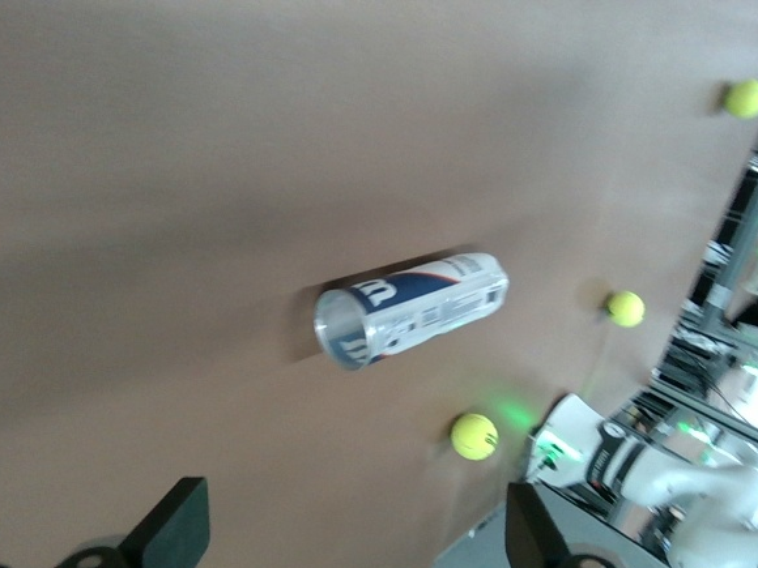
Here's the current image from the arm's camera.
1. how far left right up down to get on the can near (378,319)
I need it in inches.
0.0 inches to the right, 1.5 inches up
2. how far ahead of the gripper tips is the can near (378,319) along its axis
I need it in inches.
around 10.6 inches
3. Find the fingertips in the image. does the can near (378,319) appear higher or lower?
higher
